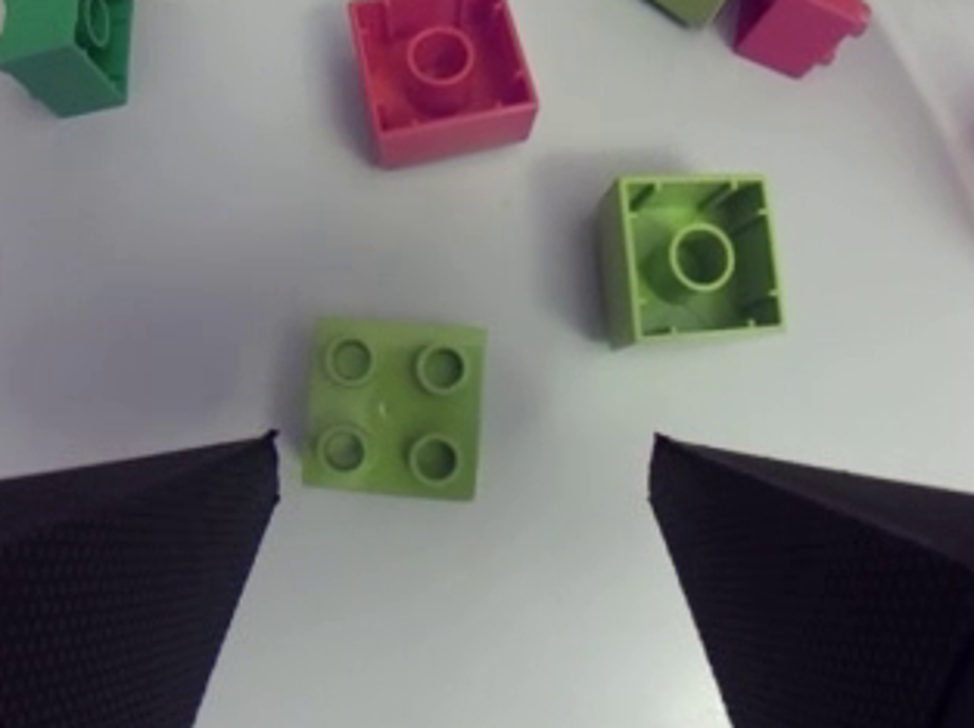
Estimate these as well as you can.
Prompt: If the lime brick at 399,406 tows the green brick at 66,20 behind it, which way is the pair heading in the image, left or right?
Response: right

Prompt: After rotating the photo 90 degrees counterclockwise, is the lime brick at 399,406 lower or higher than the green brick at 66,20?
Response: higher

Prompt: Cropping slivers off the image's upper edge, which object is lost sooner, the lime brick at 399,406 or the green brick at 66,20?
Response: the green brick

